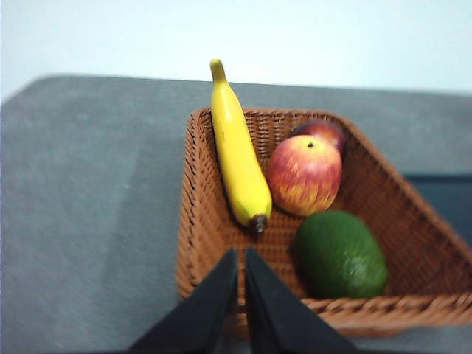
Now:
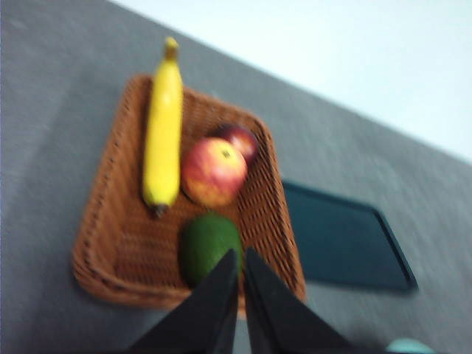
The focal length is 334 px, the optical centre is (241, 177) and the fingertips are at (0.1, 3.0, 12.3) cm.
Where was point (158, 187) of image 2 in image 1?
[249, 199]
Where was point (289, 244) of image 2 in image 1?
[437, 223]
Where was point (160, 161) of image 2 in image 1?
[243, 174]
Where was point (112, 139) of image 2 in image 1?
[187, 164]
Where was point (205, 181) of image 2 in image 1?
[298, 180]
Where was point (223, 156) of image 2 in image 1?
[308, 148]
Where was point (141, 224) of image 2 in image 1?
[243, 249]
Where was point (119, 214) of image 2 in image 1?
[216, 239]
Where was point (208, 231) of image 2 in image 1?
[325, 225]
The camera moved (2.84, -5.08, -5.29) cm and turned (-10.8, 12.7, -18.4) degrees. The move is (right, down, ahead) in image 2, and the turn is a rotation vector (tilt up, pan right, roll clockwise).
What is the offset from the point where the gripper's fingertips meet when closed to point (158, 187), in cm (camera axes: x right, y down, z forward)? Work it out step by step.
Same point in image 1: (249, 199)
Lens distortion: small
Without the rotation = (249, 199) rotated by (10.8, -12.7, 18.4) degrees = (178, 126)
Parallax in y = 126 - 187 = -61 px
Pixels from centre = 126 - 177 = -51 px
Depth = (focal length * move down - pixels from centre * move ahead) / parallax = (334 * (-5.08) - (-51) * (-5.29)) / (-61) = (-1696.72 - 269.79) / (-61) = -1966.51 / (-61) = 32.2 cm
Right of the camera = (x - centre x) * depth / focal length = (158 - 241) * 32.2 / 334 = -8.0 cm
Down from the camera = (y - centre y) * depth / focal length = (187 - 177) * 32.2 / 334 = 1.0 cm
From the fingertips = (right, down, depth) - fingertips = (-8.0, 1.0, 32.2) - (0.1, 3.0, 12.3) = (-8.1, -2.0, 19.9) cm
If I closed now, would that point be between the fingertips? no
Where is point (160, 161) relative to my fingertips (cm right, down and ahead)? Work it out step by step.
Same point in image 1: (243, 174)
Lens distortion: small
Without the rotation = (243, 174) rotated by (10.8, -12.7, 18.4) degrees = (180, 99)
Parallax in y = 99 - 161 = -62 px
Pixels from centre = 99 - 177 = -78 px
Depth = (focal length * move down - pixels from centre * move ahead) / parallax = (334 * (-5.08) - (-78) * (-5.29)) / (-62) = (-1696.72 - 412.62) / (-62) = -2109.34 / (-62) = 34.0 cm
Right of the camera = (x - centre x) * depth / focal length = (160 - 241) * 34.0 / 334 = -8.2 cm
Down from the camera = (y - centre y) * depth / focal length = (161 - 177) * 34.0 / 334 = -1.6 cm
From the fingertips = (right, down, depth) - fingertips = (-8.2, -1.6, 34.0) - (0.1, 3.0, 12.3) = (-8.3, -4.6, 21.7) cm
If I closed now, would that point be between the fingertips? no
